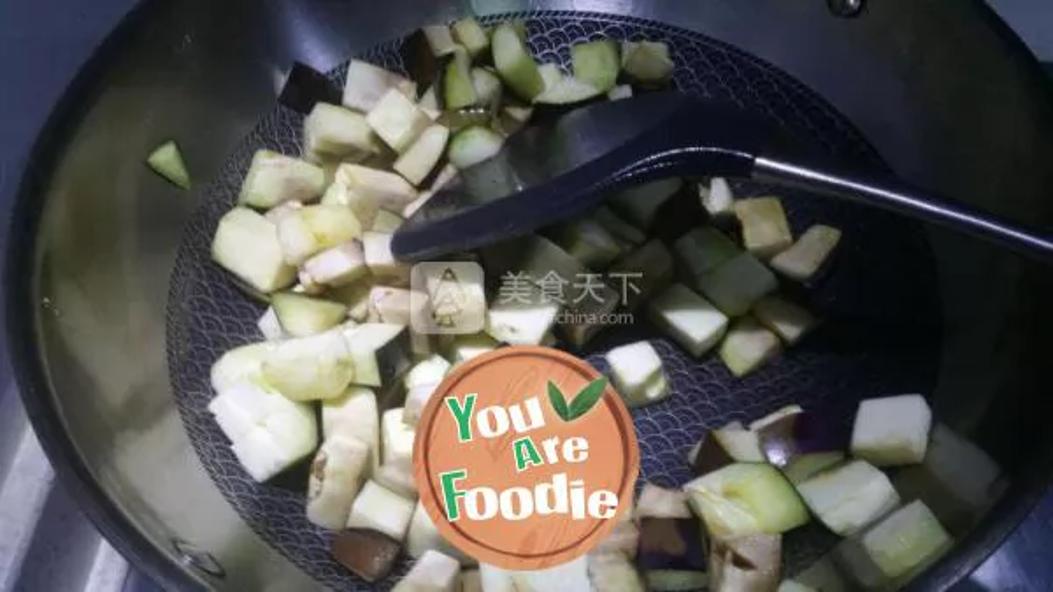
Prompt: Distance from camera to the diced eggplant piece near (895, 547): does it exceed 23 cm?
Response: Yes

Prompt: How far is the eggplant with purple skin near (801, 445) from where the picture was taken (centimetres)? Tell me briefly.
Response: Maybe 40.6 cm.

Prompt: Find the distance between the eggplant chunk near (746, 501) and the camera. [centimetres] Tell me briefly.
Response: Roughly 39.4 cm from the viewpoint.

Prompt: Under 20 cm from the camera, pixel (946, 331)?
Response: No

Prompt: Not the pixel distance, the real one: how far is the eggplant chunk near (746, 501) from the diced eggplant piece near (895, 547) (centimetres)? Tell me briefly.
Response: About 3.9 cm.

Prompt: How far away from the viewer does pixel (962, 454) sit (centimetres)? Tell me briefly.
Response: 39.5 cm or so.

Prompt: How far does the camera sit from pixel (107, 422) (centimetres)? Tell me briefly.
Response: I'd say 39.2 cm.

